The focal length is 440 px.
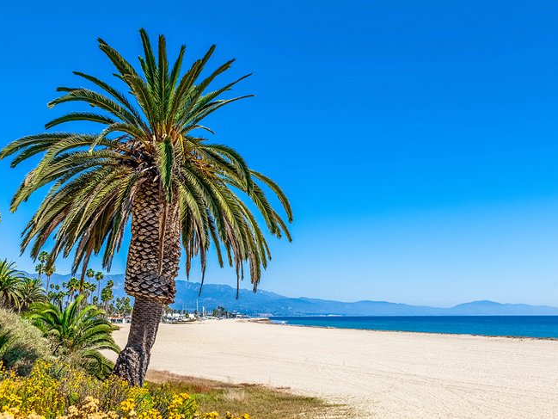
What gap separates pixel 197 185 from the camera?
35.8ft

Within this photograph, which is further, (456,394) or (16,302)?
(16,302)

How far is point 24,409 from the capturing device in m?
5.90

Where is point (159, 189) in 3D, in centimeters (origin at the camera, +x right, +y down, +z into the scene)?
(-306, -51, 1137)

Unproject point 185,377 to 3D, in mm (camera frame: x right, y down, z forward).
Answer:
(-4283, 7666, 20237)

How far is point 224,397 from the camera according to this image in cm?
1453

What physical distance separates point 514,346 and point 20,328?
39.6 meters

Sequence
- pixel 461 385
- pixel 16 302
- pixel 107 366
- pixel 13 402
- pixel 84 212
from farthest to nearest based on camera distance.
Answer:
pixel 16 302 → pixel 461 385 → pixel 107 366 → pixel 84 212 → pixel 13 402

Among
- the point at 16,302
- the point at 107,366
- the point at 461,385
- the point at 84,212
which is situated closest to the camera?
the point at 84,212

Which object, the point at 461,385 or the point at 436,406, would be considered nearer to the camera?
the point at 436,406

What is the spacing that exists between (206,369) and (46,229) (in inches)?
564

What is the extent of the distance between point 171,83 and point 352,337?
4630 cm

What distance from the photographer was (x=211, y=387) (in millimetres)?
16929

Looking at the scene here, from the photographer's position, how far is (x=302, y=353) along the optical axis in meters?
32.8

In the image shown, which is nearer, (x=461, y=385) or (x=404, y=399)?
(x=404, y=399)

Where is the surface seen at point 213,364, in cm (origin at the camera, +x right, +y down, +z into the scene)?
(-389, 923, 2635)

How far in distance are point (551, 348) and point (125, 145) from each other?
125 feet

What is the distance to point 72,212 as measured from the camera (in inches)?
419

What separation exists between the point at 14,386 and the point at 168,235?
537 cm

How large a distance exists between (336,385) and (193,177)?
11902 millimetres

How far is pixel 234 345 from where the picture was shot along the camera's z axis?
133 ft

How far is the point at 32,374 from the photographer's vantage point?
8057 millimetres

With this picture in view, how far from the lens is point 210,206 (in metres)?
10.7
